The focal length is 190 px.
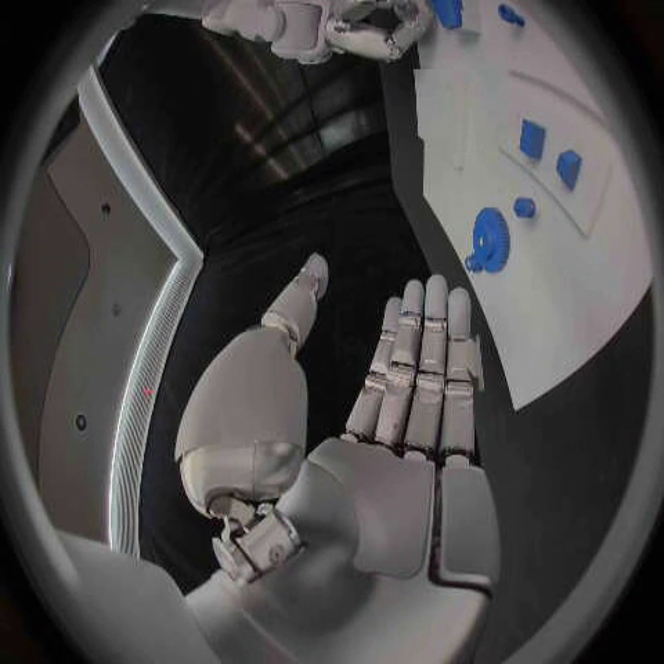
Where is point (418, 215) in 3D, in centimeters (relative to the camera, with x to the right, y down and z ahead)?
(22.5, -25.0, 43.8)

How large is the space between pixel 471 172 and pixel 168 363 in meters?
1.643

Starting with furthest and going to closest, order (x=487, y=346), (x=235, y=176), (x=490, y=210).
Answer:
(x=235, y=176) → (x=487, y=346) → (x=490, y=210)

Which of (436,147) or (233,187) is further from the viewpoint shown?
(233,187)

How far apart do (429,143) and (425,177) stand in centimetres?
8.0

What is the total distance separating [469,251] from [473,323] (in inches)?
3.62

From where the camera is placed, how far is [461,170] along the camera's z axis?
0.179 metres

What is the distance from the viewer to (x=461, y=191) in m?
0.198

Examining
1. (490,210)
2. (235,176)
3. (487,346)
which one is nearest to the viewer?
(490,210)

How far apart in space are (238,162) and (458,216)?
1.373m

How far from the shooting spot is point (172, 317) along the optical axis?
1129mm

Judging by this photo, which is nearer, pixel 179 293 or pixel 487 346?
pixel 487 346

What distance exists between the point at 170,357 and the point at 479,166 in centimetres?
163.5

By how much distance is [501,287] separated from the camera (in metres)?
0.158

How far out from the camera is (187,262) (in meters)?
1.350

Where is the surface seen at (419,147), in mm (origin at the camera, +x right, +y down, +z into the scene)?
(176, -302, 291)

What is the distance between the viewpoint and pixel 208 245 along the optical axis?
1571 mm

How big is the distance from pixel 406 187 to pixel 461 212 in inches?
13.61

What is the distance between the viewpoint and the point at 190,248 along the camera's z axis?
1.398 metres

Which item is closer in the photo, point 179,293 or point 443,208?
point 443,208

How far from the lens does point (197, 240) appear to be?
4.849ft

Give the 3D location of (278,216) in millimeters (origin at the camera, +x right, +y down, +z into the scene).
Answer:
(-399, -664, 1227)

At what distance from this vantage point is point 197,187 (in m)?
1.087
